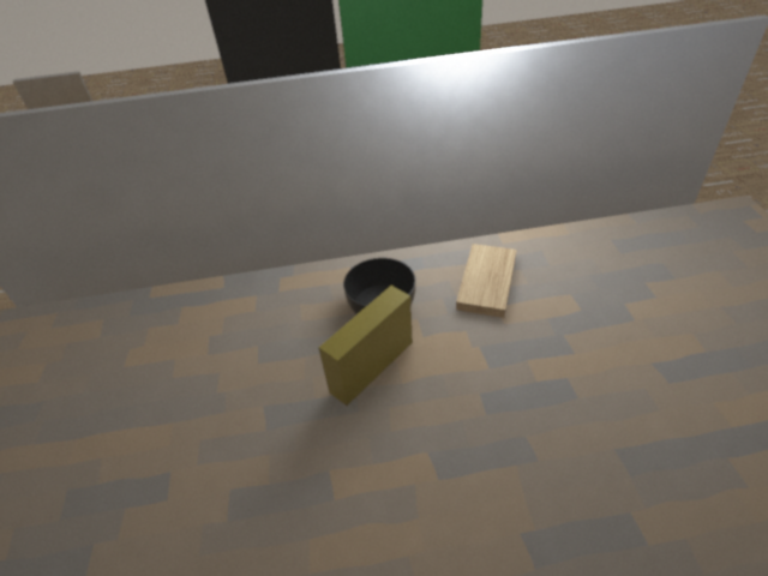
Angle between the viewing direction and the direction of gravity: 47°
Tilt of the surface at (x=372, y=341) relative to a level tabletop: 90°
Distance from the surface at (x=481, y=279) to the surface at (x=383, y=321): 31 centimeters
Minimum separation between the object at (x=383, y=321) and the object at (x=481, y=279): 13 centimeters
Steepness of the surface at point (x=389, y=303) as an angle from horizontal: 1°
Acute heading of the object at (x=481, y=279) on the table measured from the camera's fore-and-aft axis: 20°
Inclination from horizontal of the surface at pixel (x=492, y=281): 0°
